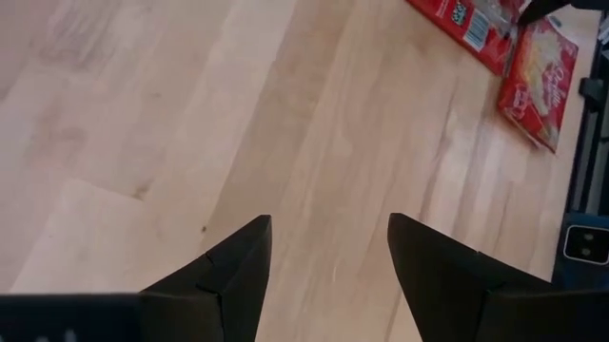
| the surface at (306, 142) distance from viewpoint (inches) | 10 |
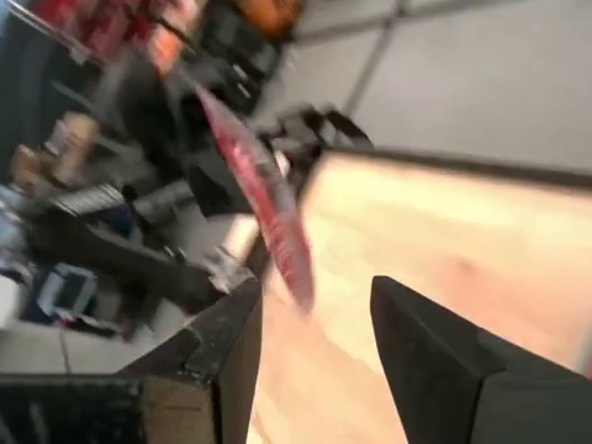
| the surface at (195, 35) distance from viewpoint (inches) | 107 |
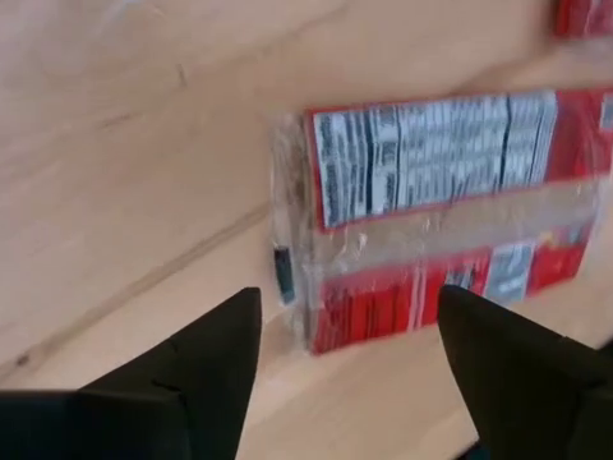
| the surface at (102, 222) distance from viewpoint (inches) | 5 |
